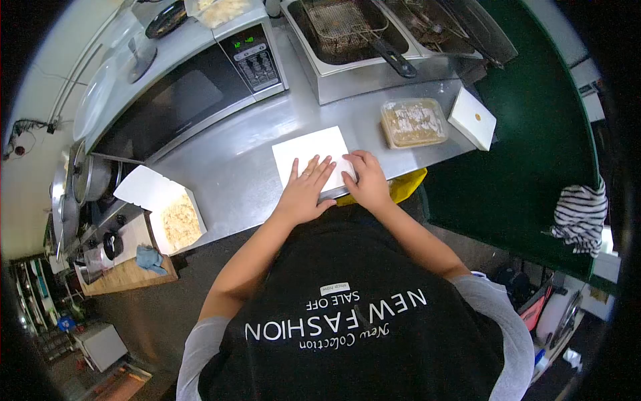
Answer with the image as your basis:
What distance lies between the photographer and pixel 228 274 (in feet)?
1.145

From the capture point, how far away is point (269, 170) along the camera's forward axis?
524 mm

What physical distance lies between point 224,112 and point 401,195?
0.709 meters

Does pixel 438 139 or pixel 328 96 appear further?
pixel 328 96

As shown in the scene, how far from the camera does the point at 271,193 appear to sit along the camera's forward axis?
525mm

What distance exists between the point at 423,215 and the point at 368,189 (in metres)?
1.091

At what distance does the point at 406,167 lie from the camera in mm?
501

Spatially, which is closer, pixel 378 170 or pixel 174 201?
pixel 378 170

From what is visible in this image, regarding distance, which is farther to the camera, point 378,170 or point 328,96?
point 328,96

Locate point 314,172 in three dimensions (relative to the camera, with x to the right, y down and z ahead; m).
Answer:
(0.001, -0.076, 0.456)

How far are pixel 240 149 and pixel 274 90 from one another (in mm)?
188

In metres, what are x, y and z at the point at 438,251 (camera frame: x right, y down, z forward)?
(0.235, 0.086, 0.330)

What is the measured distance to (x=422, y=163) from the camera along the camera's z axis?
0.498 metres

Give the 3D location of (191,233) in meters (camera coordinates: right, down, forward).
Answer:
(-0.346, 0.077, 0.506)

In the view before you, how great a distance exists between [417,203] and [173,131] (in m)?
1.458

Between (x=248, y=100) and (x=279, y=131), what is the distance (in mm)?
129

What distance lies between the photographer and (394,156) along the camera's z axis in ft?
1.701

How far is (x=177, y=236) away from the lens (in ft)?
1.677

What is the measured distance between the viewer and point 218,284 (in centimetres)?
33.5

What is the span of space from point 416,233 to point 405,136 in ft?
0.753

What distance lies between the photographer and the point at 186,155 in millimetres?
519
